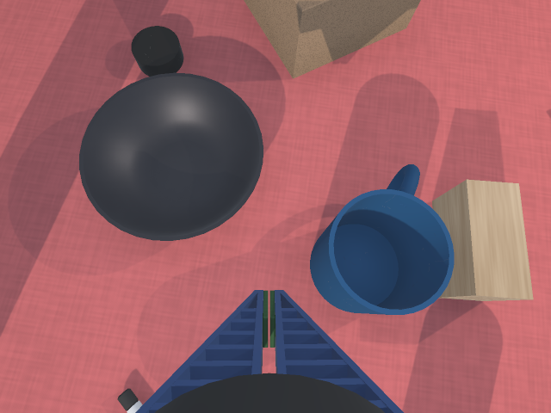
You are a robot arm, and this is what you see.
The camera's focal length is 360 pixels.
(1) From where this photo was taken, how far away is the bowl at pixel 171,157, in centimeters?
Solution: 31.1 centimeters
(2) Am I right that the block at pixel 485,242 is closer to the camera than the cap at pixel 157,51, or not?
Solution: yep
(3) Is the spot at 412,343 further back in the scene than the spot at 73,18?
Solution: nope
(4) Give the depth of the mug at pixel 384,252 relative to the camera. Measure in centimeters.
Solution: 29.5 centimeters
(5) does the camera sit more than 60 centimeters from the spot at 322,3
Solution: nope
